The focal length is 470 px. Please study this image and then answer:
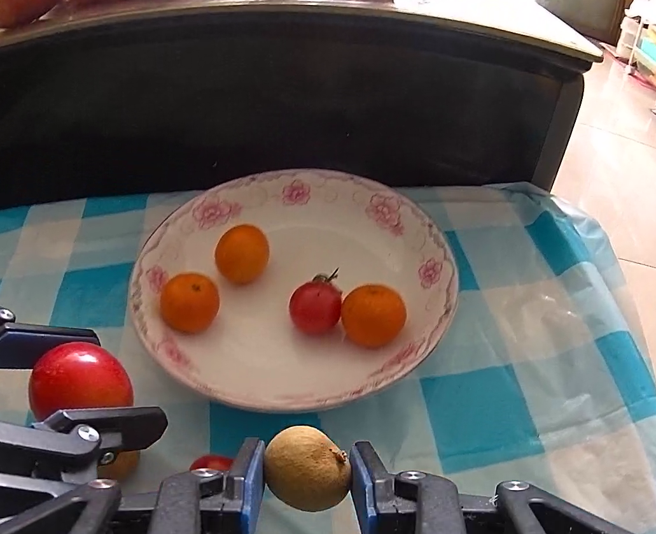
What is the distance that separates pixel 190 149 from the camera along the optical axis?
13.55 inches

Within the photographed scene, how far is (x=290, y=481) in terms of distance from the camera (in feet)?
0.40

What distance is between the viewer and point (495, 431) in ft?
0.72

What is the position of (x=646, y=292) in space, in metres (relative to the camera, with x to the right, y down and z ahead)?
(0.564, 0.022, 0.705)

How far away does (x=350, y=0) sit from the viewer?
279 millimetres

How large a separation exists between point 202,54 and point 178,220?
4.67 inches

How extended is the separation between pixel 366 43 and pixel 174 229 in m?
0.17

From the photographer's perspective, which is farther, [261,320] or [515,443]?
[261,320]

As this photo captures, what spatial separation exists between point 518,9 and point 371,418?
346 millimetres

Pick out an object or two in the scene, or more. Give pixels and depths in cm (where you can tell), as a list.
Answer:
- plate (250, 387)
- cherry tomato (315, 307): 24.6 cm
- dark table (237, 84): 31.2 cm
- small brown longan (308, 468): 12.2 cm

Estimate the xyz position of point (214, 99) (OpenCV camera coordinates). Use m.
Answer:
(-0.079, -0.122, 0.320)

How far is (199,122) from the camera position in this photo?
33.1cm

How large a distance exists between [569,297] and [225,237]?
215 mm

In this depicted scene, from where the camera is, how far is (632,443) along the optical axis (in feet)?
0.65

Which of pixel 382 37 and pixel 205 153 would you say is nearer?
pixel 382 37

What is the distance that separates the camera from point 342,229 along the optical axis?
0.31 meters

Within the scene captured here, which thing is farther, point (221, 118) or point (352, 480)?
point (221, 118)

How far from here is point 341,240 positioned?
0.31 meters
